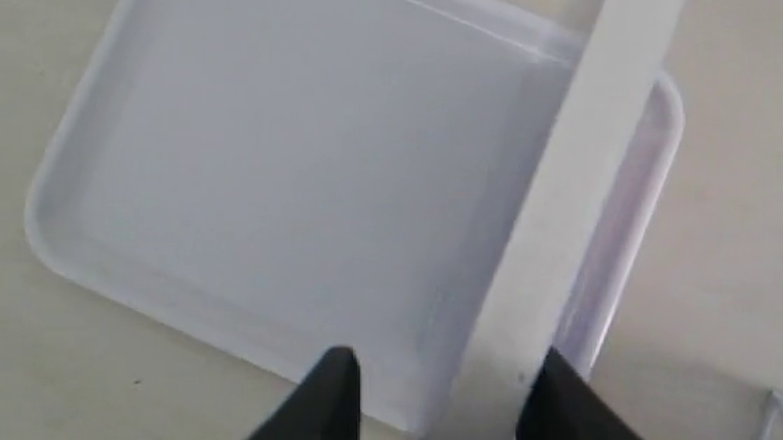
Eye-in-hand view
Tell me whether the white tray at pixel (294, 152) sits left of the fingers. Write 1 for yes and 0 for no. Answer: 1
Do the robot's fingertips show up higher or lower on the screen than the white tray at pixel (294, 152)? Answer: lower
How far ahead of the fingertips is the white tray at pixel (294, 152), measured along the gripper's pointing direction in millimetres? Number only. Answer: 208
